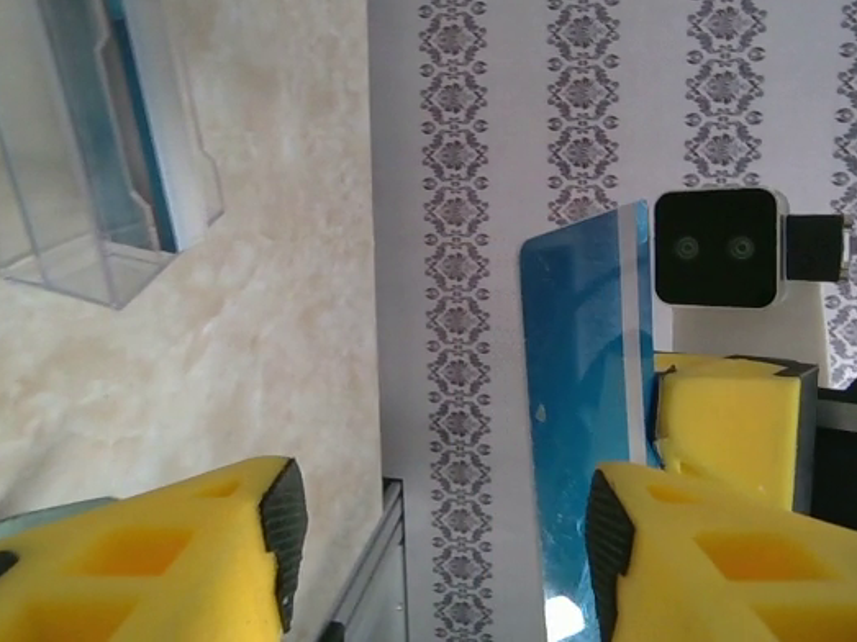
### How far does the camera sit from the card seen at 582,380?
approx. 13.3 centimetres

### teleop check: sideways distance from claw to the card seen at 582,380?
right 2.8 centimetres

